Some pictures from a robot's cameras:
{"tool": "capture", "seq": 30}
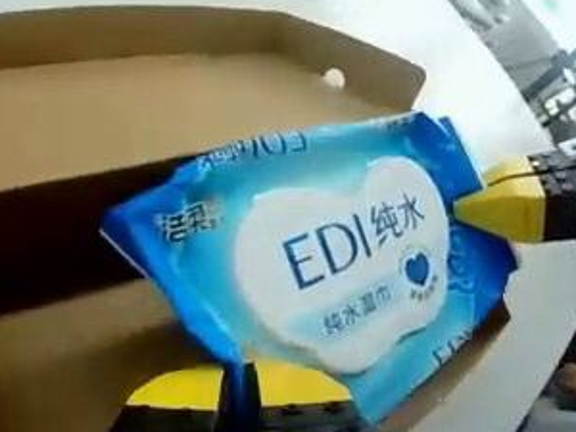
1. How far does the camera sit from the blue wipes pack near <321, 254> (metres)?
0.143 m
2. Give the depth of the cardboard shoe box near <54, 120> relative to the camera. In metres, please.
0.168 m
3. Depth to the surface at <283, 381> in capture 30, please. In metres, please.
0.095 m
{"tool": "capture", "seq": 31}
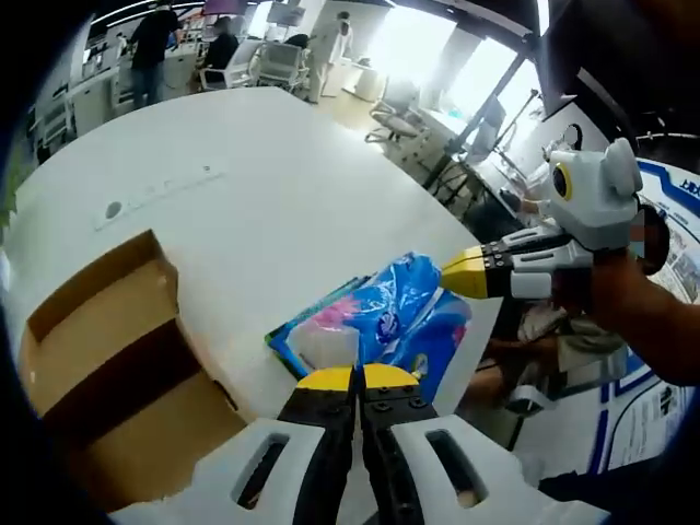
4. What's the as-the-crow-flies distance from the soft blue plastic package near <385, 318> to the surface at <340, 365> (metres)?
0.035 m
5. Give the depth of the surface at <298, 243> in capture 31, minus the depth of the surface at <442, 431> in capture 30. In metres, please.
0.064 m
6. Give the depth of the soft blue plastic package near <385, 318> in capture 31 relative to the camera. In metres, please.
0.122 m
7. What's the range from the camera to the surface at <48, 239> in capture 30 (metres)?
0.164 m
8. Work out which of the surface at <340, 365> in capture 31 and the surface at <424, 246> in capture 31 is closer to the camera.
The surface at <340, 365> in capture 31
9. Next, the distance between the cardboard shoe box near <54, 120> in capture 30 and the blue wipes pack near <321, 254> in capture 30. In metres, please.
0.139 m
